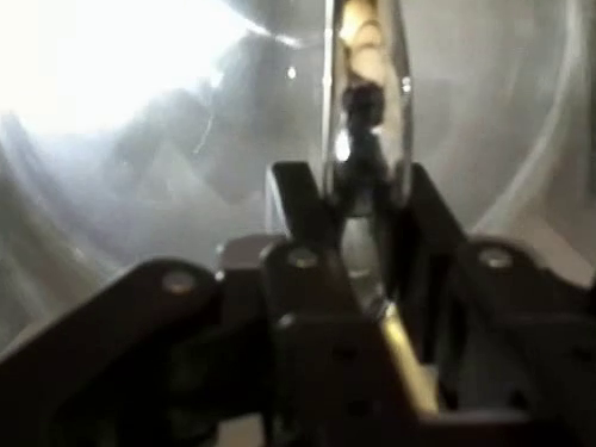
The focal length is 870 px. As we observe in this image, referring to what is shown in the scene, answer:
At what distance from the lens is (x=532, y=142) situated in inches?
12.48

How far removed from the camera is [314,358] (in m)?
0.100

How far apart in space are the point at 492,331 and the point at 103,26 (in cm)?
23.1

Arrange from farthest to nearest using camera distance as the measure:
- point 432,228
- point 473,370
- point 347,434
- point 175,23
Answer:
point 175,23 → point 432,228 → point 473,370 → point 347,434

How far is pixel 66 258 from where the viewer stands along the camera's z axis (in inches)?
12.62

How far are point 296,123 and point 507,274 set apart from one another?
0.200 meters

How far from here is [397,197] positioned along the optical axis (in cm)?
15.9

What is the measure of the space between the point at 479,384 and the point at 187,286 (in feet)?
0.134

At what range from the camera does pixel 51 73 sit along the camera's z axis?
1.016ft

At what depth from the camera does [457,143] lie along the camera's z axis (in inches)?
12.62

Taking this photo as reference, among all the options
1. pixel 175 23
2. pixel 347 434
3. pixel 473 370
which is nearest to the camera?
pixel 347 434

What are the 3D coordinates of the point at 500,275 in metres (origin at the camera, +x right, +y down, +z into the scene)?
(0.028, 0.007, 0.130)

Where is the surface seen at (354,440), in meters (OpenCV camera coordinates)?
(0.005, 0.020, 0.086)

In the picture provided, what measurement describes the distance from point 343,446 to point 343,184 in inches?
3.13

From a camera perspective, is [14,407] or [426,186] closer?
[14,407]

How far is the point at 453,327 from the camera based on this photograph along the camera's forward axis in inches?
5.18

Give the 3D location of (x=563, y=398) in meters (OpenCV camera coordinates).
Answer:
(0.027, 0.018, 0.096)

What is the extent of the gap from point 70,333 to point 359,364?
0.119 feet

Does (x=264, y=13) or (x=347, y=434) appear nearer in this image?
(x=347, y=434)

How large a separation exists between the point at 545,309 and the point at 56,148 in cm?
23.7

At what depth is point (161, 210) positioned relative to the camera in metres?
0.330

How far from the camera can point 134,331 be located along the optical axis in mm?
109
